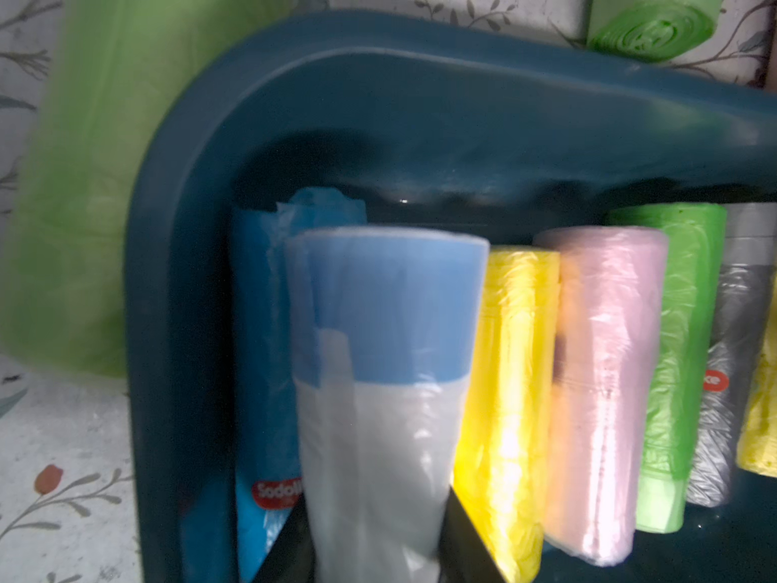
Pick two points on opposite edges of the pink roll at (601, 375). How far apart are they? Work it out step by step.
Physical size ≈ 12.8 cm
Endpoints: (601, 227), (601, 566)
Size in the image = 566 − 227 = 339 px
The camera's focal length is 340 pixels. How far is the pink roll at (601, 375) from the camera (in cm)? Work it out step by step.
Distance from the camera = focal length × physical size / size in the image = 340 × 12.8 / 339 = 12.8 cm
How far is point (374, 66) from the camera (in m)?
0.072
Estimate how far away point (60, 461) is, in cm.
12.6
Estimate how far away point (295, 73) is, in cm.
6.6
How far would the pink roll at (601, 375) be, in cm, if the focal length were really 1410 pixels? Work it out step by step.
Distance from the camera = focal length × physical size / size in the image = 1410 × 12.8 / 339 = 53.2 cm
